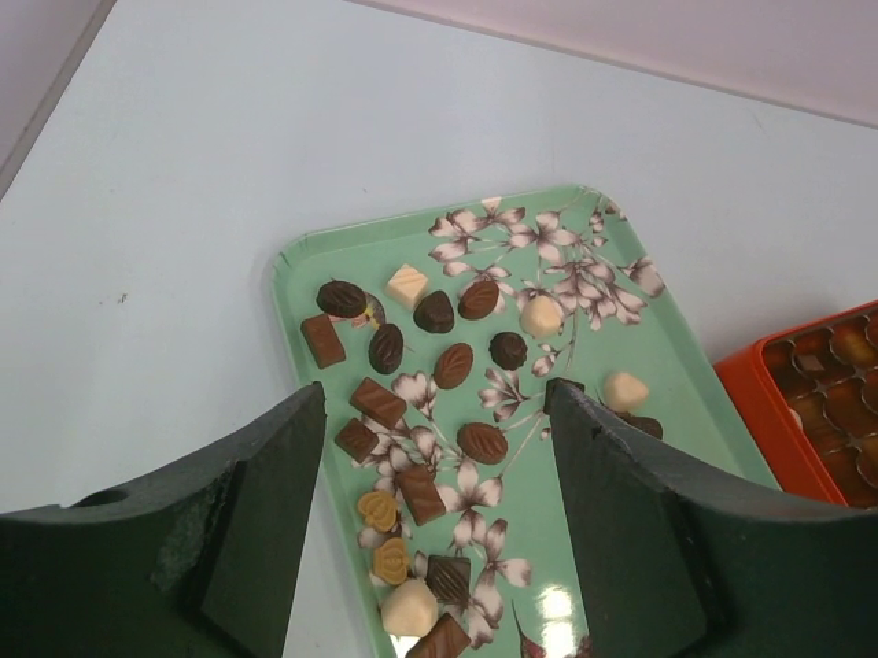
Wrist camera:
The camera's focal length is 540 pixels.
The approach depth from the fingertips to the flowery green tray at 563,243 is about 10.7 inches.
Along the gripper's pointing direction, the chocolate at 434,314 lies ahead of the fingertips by 7.0 inches.
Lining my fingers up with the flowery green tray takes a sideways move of 4.2 inches right.
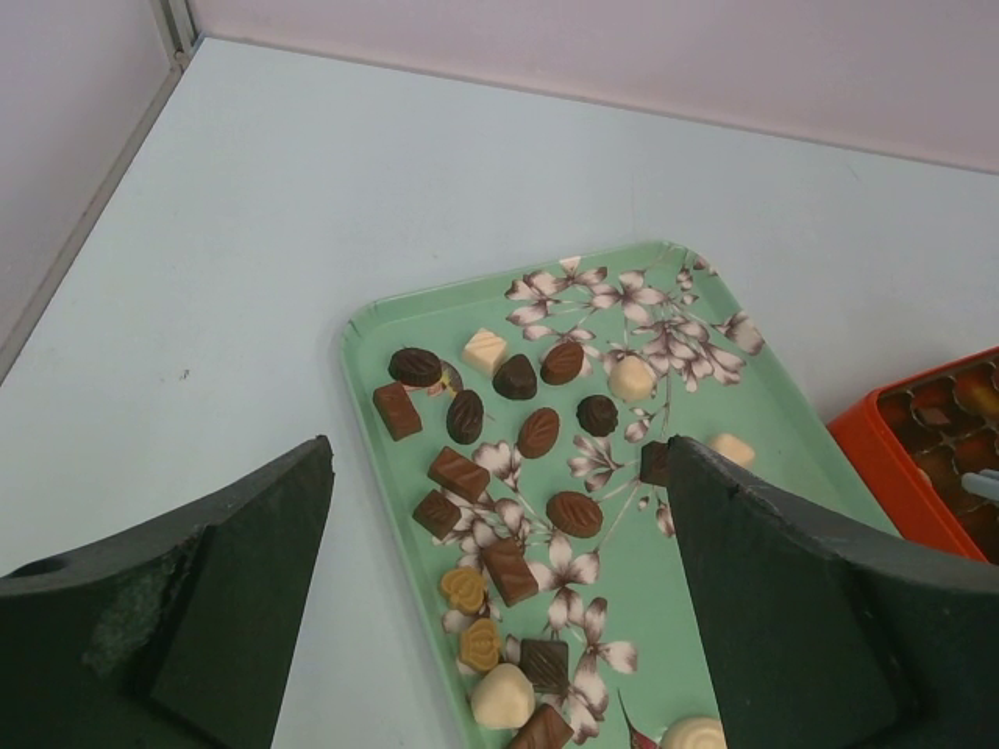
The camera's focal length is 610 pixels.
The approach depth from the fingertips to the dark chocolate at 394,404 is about 6.1 inches.
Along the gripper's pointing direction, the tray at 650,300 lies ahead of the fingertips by 10.9 inches.
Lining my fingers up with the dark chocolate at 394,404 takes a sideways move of 2.7 inches left.
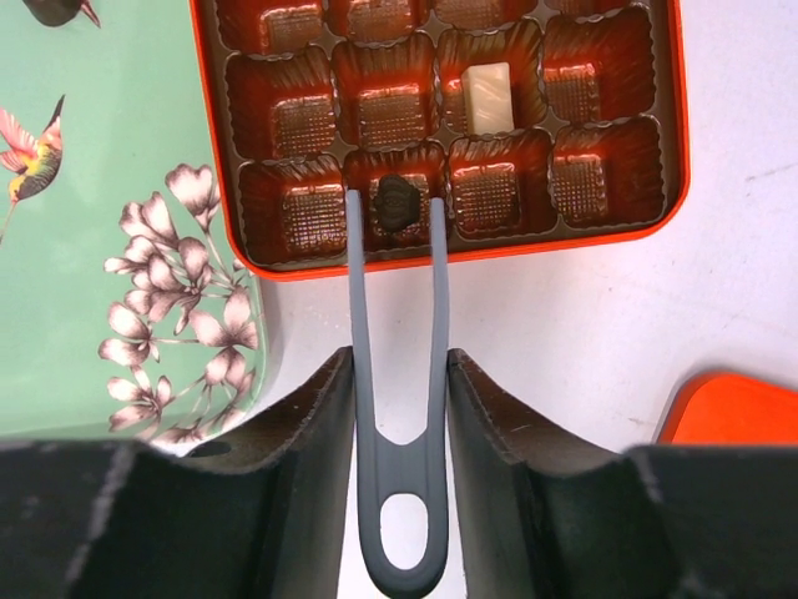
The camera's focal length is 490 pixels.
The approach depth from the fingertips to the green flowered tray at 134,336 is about 2.5 inches.
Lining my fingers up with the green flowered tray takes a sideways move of 5.4 inches left.
